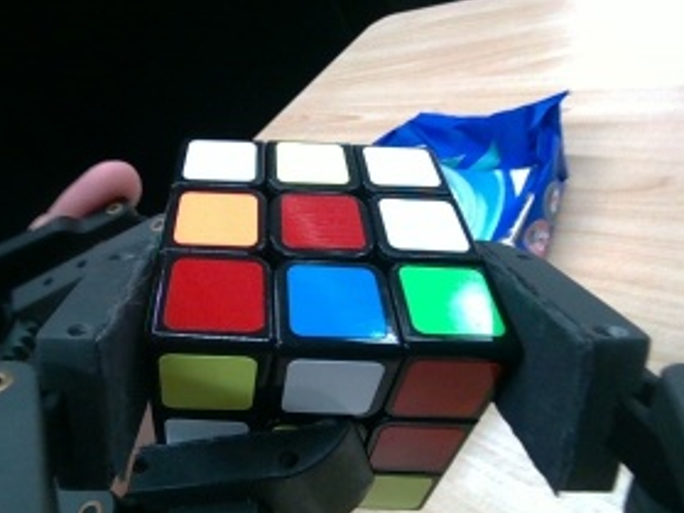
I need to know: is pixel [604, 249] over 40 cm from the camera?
no

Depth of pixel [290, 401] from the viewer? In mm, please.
82 mm

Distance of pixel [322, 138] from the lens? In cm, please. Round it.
48 cm

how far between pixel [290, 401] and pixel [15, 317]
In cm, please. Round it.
9 cm

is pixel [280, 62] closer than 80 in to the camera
yes

